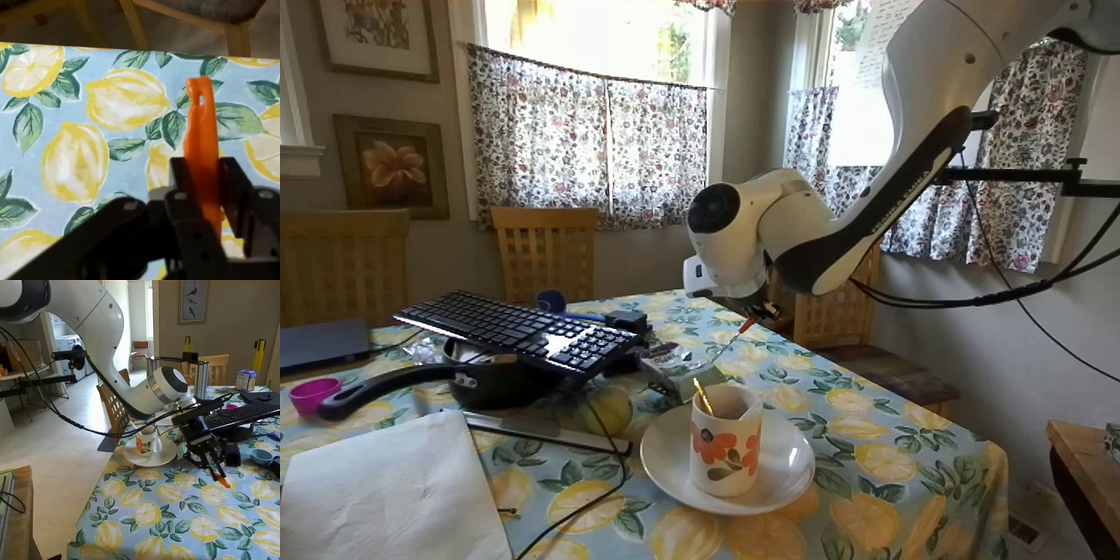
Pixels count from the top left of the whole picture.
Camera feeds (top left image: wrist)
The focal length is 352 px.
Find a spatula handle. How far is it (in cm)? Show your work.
Location: (202, 130)
Endpoints: (185, 159), (218, 157)
Size in pixels = √((218 − 185)² + (159 − 157)²) = 33 px
True size ≈ 1.6 cm
Depth = focal length × true size / size in pixels = 352 × 1.6 / 33 = 17.1 cm
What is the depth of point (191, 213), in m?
0.116
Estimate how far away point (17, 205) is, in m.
0.318
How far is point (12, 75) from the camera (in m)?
0.402
